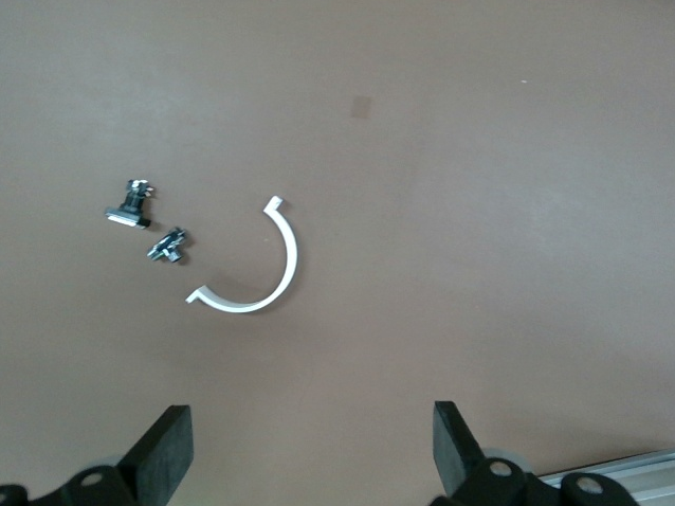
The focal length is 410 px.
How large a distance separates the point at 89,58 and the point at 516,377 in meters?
0.76

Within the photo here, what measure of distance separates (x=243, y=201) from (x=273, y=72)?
0.597 feet

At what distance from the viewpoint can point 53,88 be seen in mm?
595

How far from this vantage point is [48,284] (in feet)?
2.03

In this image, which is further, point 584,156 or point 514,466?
point 584,156

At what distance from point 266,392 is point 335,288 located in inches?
7.35

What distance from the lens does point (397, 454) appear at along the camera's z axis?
0.59 meters

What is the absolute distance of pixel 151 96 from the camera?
22.95 inches

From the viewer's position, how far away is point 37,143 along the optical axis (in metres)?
0.60

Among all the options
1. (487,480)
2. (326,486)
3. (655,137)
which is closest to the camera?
(487,480)

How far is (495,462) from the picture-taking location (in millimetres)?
106

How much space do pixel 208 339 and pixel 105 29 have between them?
46.6cm

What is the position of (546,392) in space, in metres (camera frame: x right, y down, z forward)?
(0.291, 0.194, 0.562)

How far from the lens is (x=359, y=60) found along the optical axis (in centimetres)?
55.3

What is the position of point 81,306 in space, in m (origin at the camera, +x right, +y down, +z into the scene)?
(-0.385, 0.081, 0.616)

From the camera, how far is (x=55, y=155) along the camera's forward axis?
1.976 ft

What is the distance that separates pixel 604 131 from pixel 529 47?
148 millimetres

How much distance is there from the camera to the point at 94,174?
59.9cm

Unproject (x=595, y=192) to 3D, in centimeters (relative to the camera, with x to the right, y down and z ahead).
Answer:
(34.2, -8.1, 53.7)

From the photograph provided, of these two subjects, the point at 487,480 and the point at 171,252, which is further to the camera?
the point at 171,252

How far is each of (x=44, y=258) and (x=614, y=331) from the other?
82.5cm

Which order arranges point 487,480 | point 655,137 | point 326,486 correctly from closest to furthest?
point 487,480
point 655,137
point 326,486
